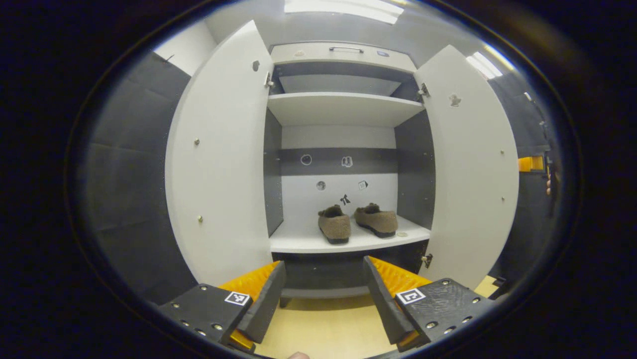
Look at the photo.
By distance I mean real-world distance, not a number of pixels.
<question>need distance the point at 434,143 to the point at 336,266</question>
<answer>Estimated: 64 cm.</answer>
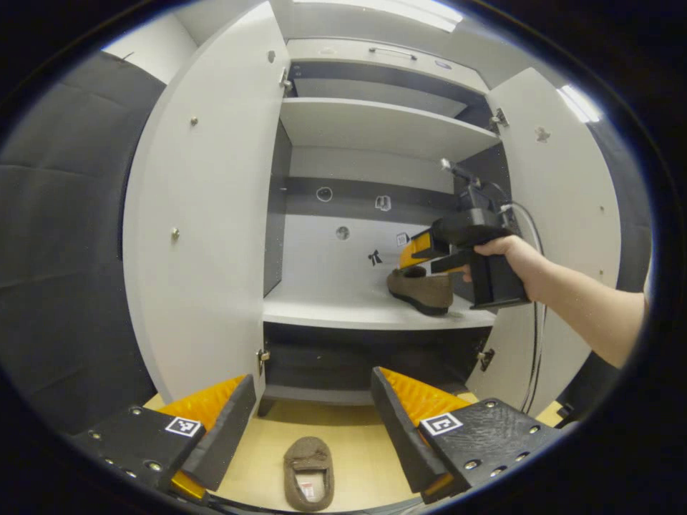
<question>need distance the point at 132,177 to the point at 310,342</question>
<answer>Estimated: 65 cm.</answer>
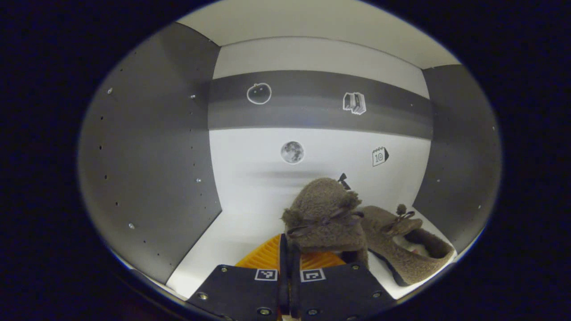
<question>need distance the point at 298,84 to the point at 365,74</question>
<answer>Estimated: 14 cm.</answer>
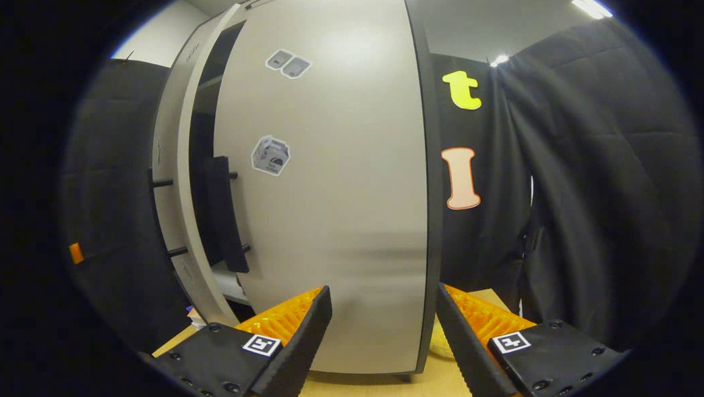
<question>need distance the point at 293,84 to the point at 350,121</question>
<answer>Estimated: 9 cm.</answer>
